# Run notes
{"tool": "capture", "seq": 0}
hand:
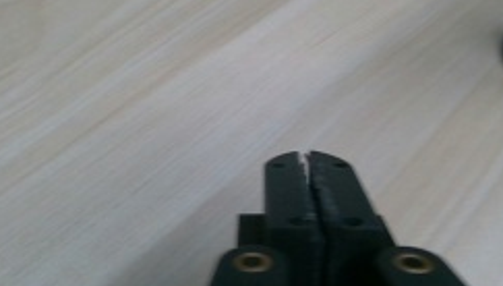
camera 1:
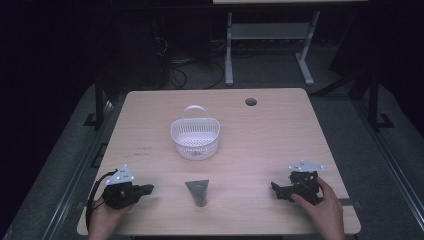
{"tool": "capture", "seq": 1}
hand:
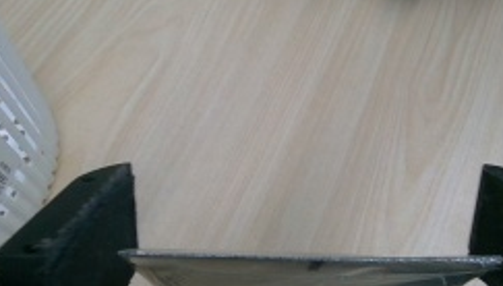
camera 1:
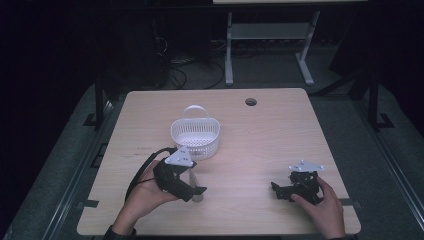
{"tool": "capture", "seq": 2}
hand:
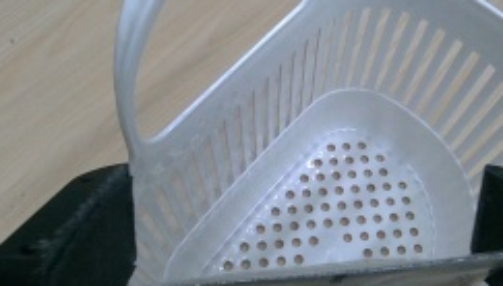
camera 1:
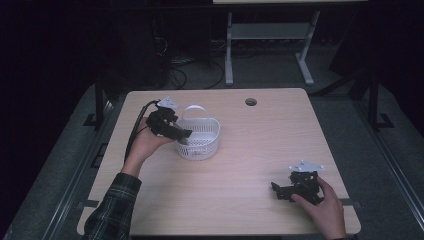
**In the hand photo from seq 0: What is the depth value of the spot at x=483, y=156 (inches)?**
About 6.5 inches

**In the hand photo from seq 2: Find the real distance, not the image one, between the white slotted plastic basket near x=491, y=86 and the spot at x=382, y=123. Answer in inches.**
About 2.7 inches

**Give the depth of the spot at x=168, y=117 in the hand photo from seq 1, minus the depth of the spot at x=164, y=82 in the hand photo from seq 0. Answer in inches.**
3.3 inches

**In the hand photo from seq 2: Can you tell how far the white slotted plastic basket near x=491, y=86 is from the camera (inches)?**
About 6.8 inches

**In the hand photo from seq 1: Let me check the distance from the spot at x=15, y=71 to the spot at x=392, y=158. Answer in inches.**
About 7.2 inches

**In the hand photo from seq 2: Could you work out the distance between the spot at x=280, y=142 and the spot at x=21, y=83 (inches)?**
About 6.4 inches

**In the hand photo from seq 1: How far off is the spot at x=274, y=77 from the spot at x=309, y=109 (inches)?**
About 1.1 inches

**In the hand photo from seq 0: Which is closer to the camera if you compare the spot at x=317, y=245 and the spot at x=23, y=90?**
The spot at x=317, y=245

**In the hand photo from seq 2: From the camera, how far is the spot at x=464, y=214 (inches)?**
About 8.3 inches

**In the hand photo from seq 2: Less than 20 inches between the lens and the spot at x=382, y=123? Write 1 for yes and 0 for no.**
1

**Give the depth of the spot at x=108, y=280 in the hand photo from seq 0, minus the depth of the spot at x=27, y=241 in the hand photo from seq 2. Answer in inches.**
2.4 inches

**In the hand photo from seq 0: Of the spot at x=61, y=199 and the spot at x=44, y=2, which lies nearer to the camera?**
The spot at x=61, y=199

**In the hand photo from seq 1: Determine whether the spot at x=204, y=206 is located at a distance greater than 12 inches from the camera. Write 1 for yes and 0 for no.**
0

